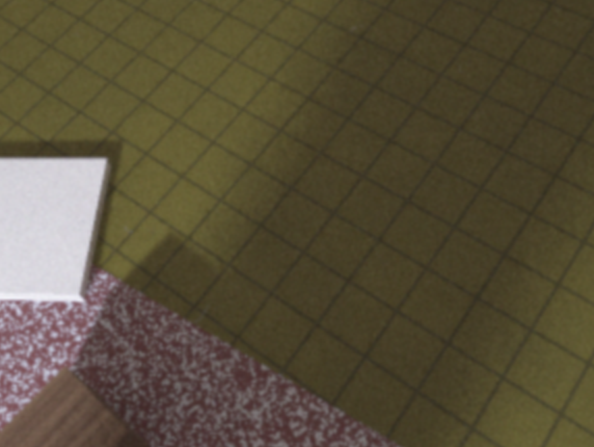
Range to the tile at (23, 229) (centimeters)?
29.9 centimeters
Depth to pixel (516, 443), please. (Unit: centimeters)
25.4 centimeters
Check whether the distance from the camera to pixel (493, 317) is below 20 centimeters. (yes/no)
No
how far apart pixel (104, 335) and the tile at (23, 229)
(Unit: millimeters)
64 millimeters
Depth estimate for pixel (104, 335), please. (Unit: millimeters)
281 millimeters
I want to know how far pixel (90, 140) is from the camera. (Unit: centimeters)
32.9 centimeters
